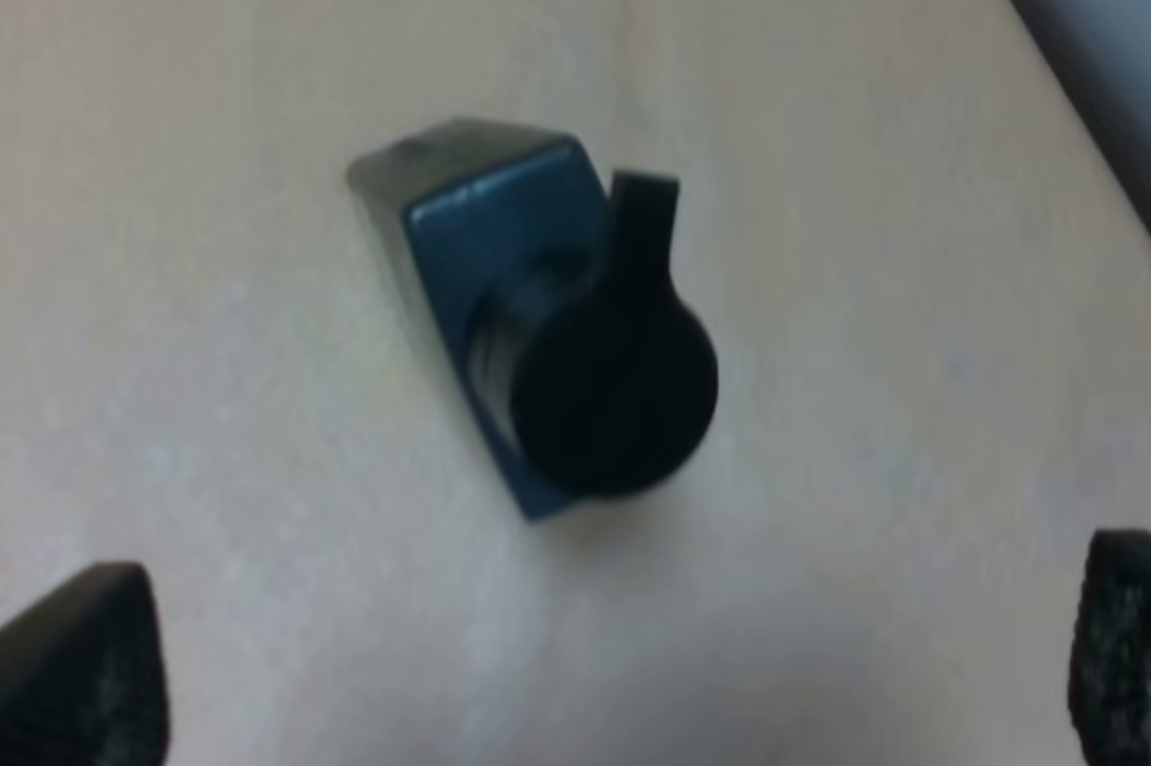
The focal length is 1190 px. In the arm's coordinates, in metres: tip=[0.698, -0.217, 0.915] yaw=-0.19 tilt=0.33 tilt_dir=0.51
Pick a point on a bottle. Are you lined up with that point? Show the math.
Bottle: at (488, 220)
Going straight down, the gripper lands at: (527, 478)
Gap right in the picture ~ 0.001 m
Gap up in the picture ~ 0.034 m
Picture right, in the arm's axes = (cos(yaw), sin(yaw)) = (cos(-0.19), sin(-0.19)) = (0.982, -0.189)
Picture up, in the arm's axes = (-sin(yaw), cos(yaw)) = (0.189, 0.982)
Move = gap right * picture right + gap up * picture up = 0.001 * (0.982, -0.189) + 0.034 * (0.189, 0.982) = (0.007, 0.033) m
Target = tip + move = (0.698, -0.217) + (0.007, 0.033) = (0.705, -0.184) m
Length of the move = sqrt(0.007**2 + 0.033**2) = 0.034 m
Lined up (within 0.02 m)? 0.034 >= 0.02, so no
